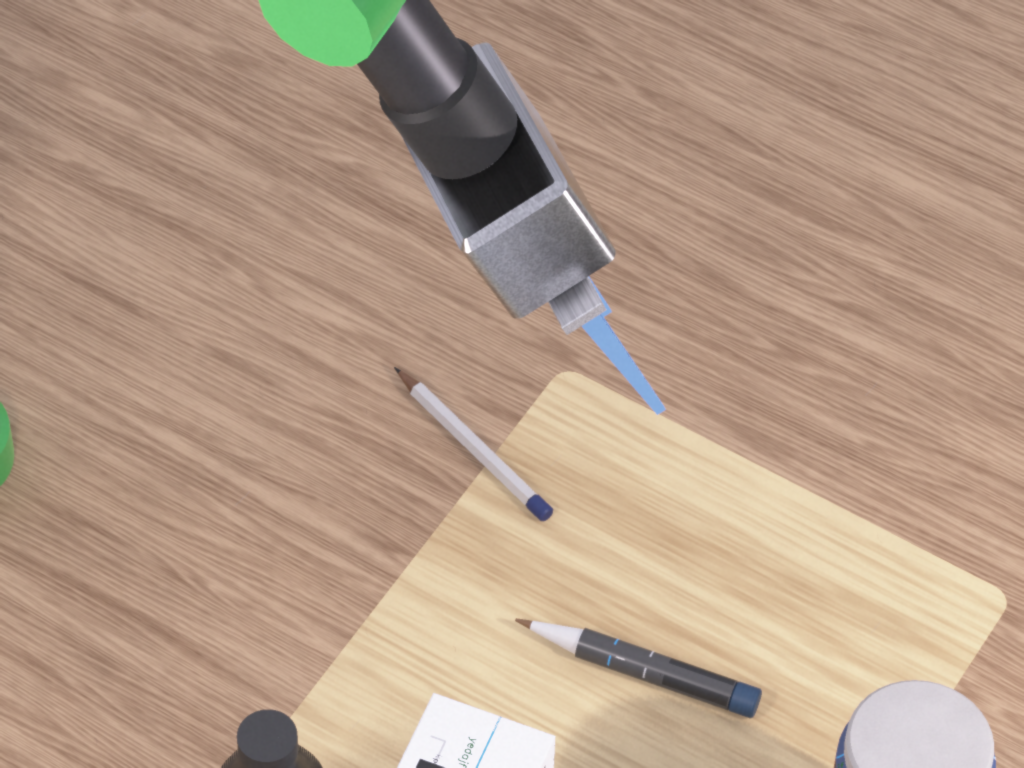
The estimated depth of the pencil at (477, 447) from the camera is 6.8 feet.
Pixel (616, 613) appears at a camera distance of 6.6 feet.
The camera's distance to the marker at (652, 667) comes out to 6.5 feet.
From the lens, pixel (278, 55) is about 7.4 feet away.
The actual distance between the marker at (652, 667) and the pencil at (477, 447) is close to 0.6 feet.
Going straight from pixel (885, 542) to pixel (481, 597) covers 0.8 feet.
